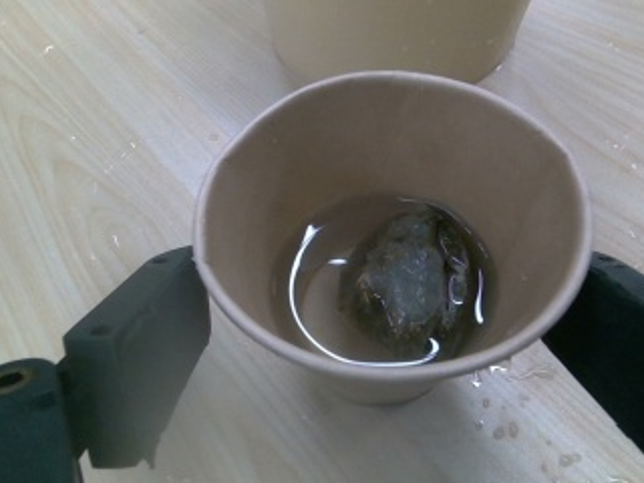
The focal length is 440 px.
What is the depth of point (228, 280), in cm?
8.1
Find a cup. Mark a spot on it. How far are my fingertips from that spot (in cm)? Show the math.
Where the fingertips would meet: at (370, 266), depth ≈ 11.2 cm
Cup: at (443, 37), depth ≈ 18.1 cm
Forward = object depth − fingertip depth = 18.1 − 11.2 = 6.9 cm
Right of the fingertips ≈ 3.6 cm
Down from the fingertips ≈ -9.1 cm
Total distance = √(forward² + right² + down²) = √(6.9² + 3.6² + (-9.1)²) = 12.0 cm
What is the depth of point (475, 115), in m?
0.10
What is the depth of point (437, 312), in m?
0.12
